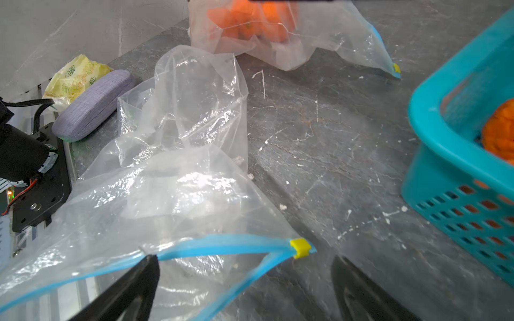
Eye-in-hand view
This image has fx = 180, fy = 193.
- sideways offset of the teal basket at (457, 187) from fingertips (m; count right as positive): +0.125
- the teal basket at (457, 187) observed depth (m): 0.108
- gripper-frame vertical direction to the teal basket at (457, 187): up
